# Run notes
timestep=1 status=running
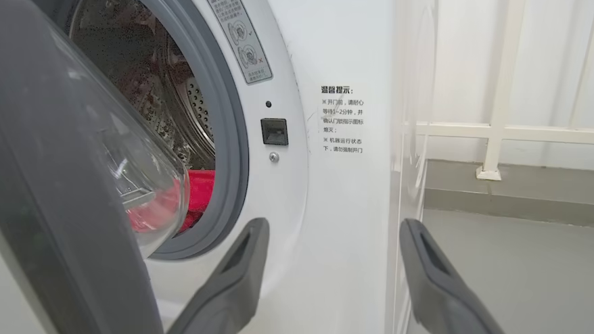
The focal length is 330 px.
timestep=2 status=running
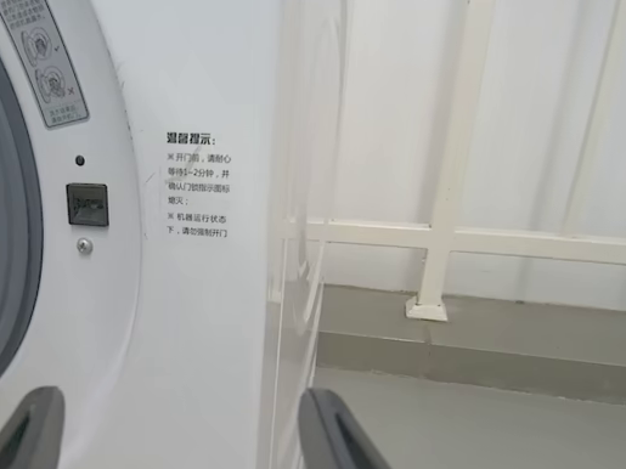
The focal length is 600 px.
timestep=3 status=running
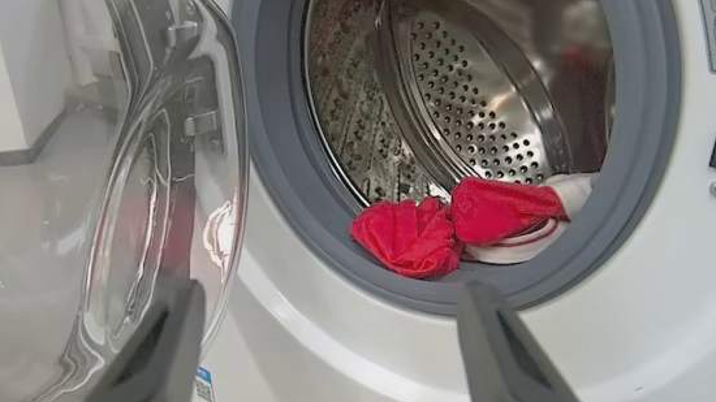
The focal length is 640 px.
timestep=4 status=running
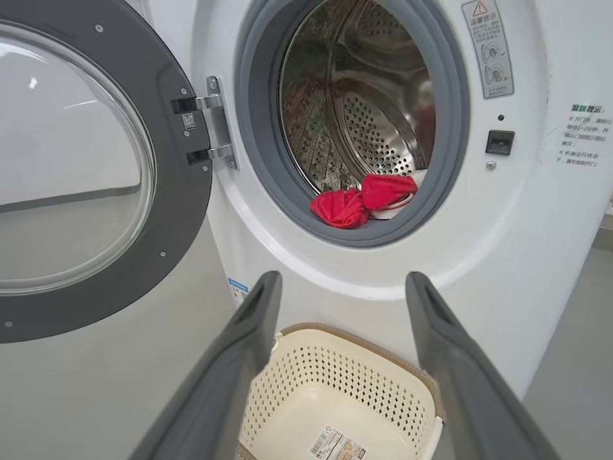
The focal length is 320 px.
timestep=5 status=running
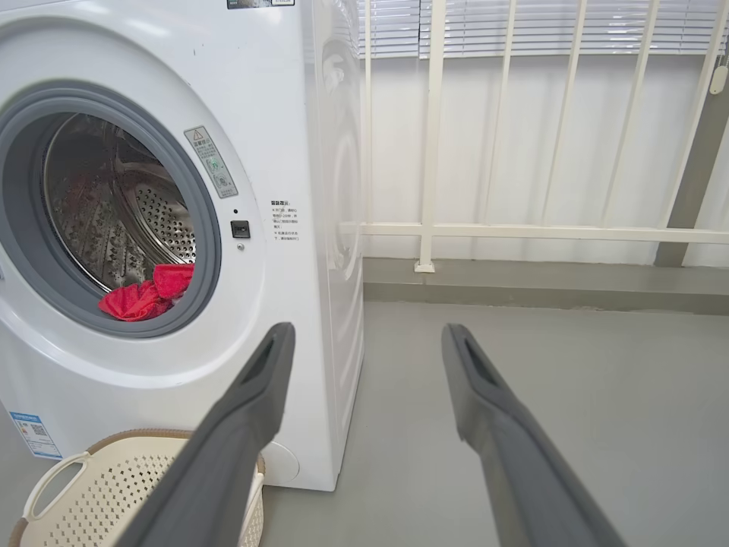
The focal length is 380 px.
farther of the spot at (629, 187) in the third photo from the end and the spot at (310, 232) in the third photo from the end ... The spot at (310, 232) in the third photo from the end.
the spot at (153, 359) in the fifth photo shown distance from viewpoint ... 0.541 m.
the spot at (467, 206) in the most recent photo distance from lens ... 1.267 m.
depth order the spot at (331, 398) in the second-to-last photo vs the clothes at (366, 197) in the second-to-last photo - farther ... The spot at (331, 398) in the second-to-last photo.
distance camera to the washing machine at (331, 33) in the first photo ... 0.206 m.
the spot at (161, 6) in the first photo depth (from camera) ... 0.262 m.
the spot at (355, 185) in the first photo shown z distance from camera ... 0.239 m.
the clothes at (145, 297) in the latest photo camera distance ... 0.557 m.
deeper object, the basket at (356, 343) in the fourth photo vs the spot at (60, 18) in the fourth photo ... The basket at (356, 343) in the fourth photo.
